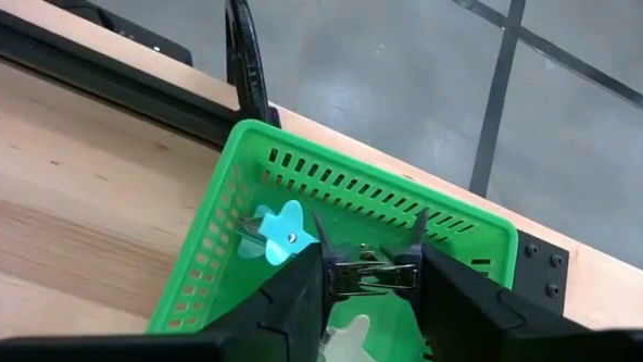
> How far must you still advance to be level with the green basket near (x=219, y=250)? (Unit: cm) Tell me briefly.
About 5.9 cm.
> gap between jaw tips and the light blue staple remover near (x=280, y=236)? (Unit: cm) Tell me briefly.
About 8.5 cm straight-line.
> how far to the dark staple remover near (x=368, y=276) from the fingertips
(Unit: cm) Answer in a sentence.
The gap is 1.4 cm.
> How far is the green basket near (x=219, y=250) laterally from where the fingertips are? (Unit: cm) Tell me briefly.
7.1 cm to the left.
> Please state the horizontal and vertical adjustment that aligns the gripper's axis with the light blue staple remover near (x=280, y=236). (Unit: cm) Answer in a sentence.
It's 4.2 cm to the left and 2.8 cm down.
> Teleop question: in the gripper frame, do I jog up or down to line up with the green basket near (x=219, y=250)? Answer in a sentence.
For pointing at the green basket near (x=219, y=250), the required vertical shift in the tool frame is down.
